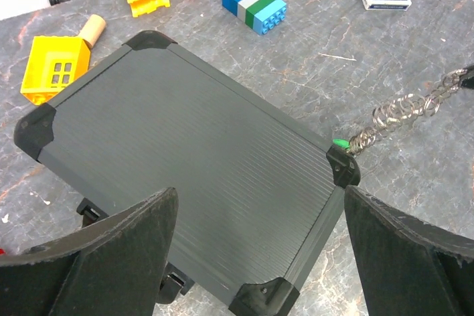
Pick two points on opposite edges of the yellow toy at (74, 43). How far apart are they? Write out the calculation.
Actual size ≈ 15.5 cm
Edge pixels: (22, 83), (104, 21)
Size in pixels = √((104 − 22)² + (83 − 21)²) = 103 px
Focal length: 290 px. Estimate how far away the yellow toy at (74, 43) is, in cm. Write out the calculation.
Depth = focal length × actual size / size in pixels = 290 × 15.5 / 103 = 43.6 cm
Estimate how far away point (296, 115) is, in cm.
45.8
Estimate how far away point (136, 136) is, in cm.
30.3
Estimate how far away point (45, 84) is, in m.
0.405
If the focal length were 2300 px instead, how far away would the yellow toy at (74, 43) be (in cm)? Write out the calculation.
Depth = focal length × actual size / size in pixels = 2300 × 15.5 / 103 = 346.1 cm
